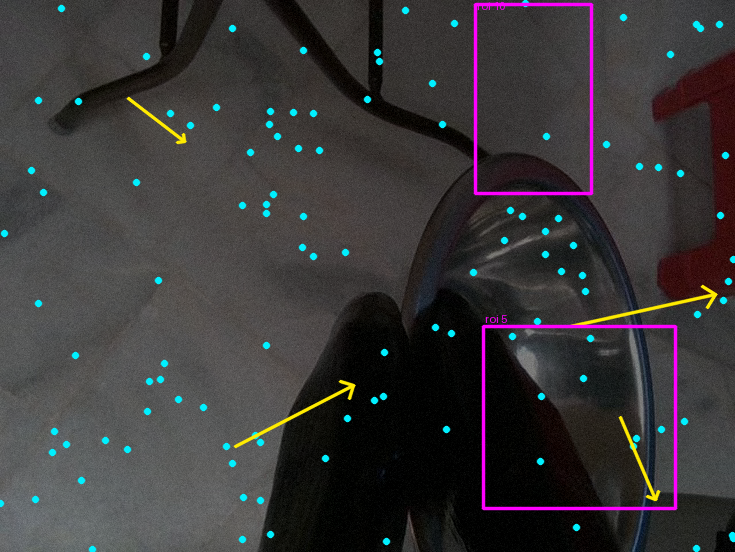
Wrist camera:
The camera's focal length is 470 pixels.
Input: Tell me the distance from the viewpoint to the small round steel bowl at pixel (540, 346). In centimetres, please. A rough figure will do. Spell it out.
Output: seventeen centimetres
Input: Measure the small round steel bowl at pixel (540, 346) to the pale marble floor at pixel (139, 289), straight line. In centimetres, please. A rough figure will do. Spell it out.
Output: sixty-two centimetres
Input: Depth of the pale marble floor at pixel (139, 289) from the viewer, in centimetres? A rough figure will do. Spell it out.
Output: sixty-six centimetres
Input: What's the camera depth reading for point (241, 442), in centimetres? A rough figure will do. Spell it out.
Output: sixty-four centimetres
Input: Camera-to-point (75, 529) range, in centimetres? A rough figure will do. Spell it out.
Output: sixty centimetres
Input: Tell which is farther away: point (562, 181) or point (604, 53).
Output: point (604, 53)
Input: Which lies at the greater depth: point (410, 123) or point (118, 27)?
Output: point (118, 27)
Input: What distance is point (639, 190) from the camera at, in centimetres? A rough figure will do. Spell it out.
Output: seventy-nine centimetres
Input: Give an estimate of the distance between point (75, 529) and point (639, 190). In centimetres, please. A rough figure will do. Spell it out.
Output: ninety-eight centimetres
